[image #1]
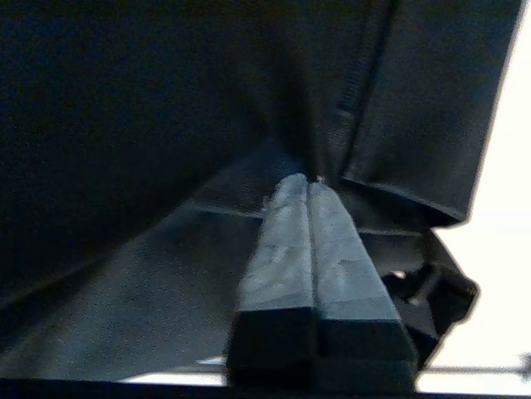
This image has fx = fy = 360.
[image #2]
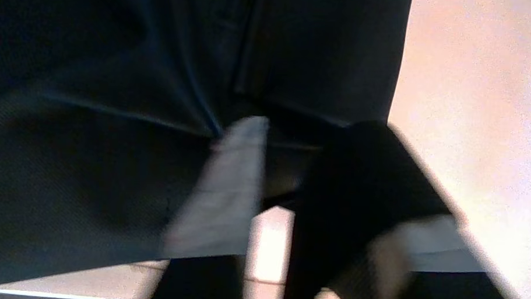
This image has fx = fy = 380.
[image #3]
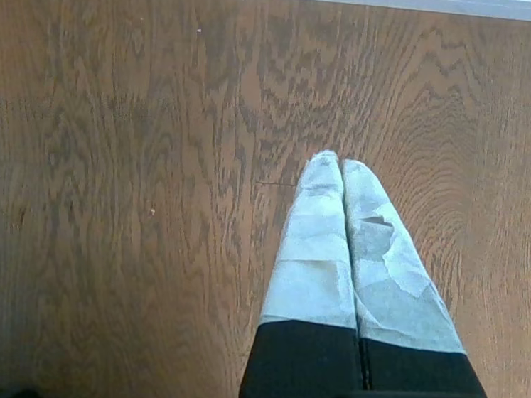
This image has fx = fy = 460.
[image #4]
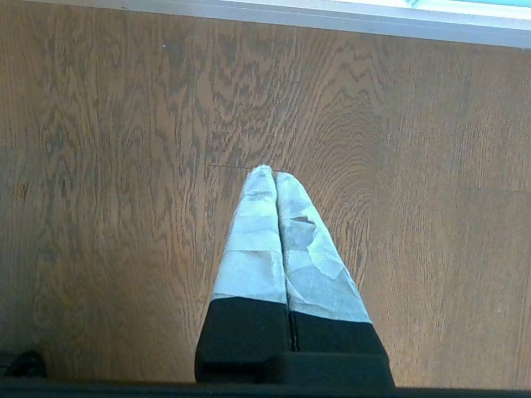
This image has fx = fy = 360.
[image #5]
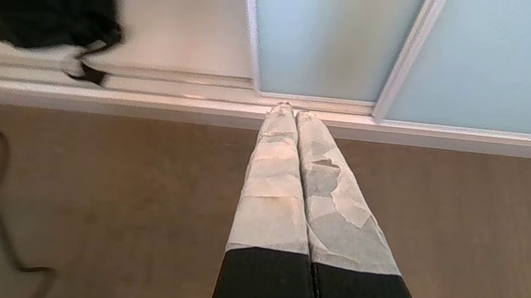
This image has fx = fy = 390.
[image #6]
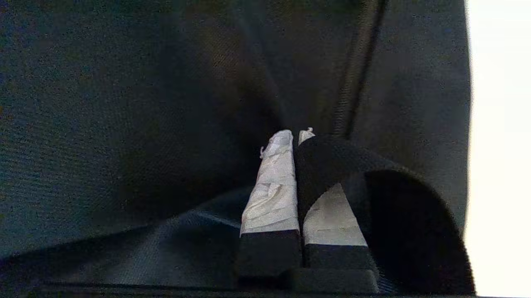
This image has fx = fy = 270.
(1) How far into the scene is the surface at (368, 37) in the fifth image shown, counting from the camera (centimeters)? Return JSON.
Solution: {"estimate_cm": 71.7}
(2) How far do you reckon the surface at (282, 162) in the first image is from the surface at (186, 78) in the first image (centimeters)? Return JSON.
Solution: {"estimate_cm": 5.6}
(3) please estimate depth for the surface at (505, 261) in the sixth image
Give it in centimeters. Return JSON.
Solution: {"estimate_cm": 23.8}
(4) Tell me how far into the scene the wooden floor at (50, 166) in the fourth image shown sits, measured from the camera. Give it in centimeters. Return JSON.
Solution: {"estimate_cm": 54.1}
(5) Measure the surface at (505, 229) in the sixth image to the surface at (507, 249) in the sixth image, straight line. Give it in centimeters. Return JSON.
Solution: {"estimate_cm": 1.8}
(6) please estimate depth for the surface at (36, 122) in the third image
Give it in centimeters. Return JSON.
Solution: {"estimate_cm": 58.2}
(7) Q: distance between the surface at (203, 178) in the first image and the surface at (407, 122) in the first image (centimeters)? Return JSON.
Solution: {"estimate_cm": 10.9}
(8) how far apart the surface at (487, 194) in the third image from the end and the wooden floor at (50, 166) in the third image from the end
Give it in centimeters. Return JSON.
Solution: {"estimate_cm": 72.0}
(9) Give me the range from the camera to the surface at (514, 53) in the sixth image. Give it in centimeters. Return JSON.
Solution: {"estimate_cm": 26.2}
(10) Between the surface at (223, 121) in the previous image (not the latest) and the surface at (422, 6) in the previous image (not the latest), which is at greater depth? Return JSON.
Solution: {"estimate": "surface at (223, 121) in the previous image (not the latest)"}
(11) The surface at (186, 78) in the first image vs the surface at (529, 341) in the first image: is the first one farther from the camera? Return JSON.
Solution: {"estimate": false}
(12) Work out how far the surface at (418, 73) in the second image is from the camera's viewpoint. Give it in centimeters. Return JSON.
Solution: {"estimate_cm": 29.3}
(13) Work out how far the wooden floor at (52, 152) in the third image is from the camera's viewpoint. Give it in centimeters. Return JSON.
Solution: {"estimate_cm": 58.4}
